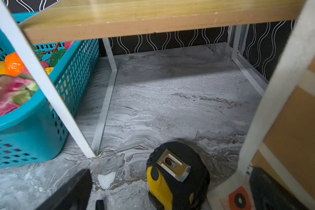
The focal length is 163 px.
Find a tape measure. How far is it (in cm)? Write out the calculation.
Position in the image: (173, 183)
Endpoints: (149, 188), (208, 187)
Size in pixels = √((208 - 149)² + (188 - 187)²) = 59 px
Real size ≈ 6.1 cm
Depth = focal length · real size / size in pixels = 163 · 6.1 / 59 = 16.9 cm
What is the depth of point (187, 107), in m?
0.281
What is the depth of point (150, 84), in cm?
33.2
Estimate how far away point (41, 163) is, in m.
0.214
